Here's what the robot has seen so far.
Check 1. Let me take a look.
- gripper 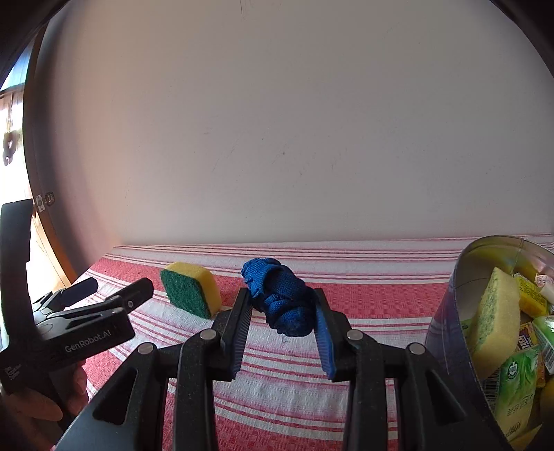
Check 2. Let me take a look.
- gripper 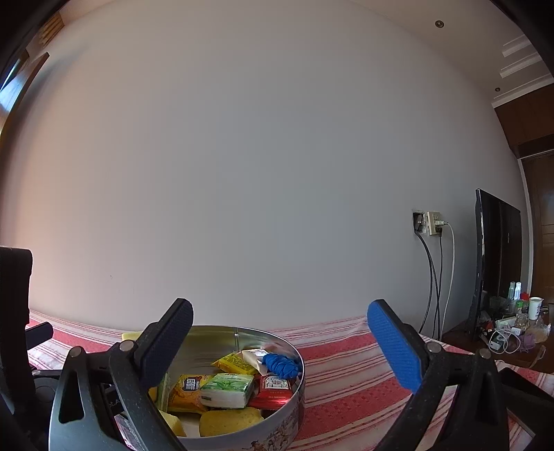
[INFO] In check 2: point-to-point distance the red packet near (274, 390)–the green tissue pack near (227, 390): 54 mm.
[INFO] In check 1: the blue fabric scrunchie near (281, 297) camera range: 105 mm.
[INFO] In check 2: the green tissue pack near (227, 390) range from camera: 175 mm.
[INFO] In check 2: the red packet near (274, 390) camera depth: 197 mm.
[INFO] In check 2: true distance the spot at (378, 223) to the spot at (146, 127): 673 mm.
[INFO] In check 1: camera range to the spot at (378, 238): 309 mm.
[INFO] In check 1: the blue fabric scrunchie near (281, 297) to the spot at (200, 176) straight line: 292 mm.
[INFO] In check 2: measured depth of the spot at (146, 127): 413 mm.
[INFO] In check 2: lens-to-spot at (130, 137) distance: 404 mm.
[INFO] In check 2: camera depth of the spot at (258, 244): 475 mm.
